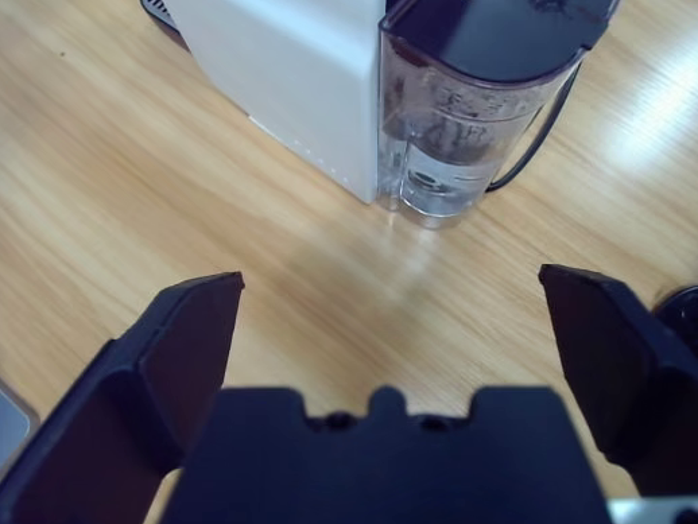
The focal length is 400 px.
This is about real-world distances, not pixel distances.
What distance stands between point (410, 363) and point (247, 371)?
12.0 cm

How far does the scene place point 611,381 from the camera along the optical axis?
79 mm

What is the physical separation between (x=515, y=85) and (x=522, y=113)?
0.03 meters

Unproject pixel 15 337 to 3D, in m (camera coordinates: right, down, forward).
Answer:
(-0.245, 0.056, 0.311)

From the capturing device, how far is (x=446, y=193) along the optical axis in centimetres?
25.5

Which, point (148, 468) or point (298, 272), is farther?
point (298, 272)

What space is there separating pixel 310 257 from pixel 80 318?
0.17 metres

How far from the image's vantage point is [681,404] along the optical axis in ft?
0.21

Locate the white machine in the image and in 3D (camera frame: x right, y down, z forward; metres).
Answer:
[279, 33], at (-0.033, -0.110, 0.206)

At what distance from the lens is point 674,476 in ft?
0.21

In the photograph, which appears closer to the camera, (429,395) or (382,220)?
(429,395)

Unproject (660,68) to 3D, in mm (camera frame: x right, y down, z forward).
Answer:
(278, -174, 343)

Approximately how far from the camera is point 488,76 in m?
0.15

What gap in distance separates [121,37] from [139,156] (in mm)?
118

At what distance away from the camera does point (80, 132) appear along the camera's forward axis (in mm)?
354

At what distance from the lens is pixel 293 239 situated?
32.0 cm

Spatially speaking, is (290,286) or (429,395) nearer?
(429,395)

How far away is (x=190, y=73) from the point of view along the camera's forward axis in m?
0.36

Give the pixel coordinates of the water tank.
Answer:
(483,101)
